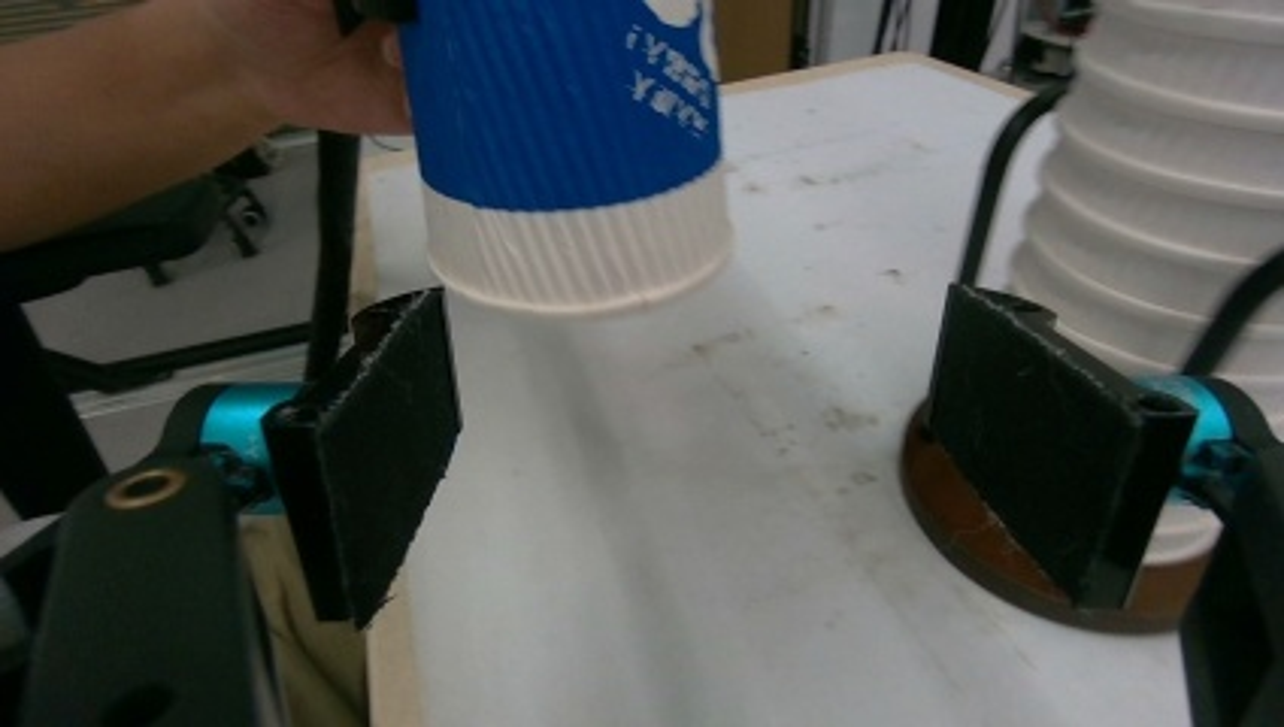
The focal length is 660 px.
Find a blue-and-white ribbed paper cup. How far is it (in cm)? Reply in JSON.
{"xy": [564, 86], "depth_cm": 11.8}
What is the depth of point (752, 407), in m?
0.274
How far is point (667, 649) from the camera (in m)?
0.196
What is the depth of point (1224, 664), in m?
0.062
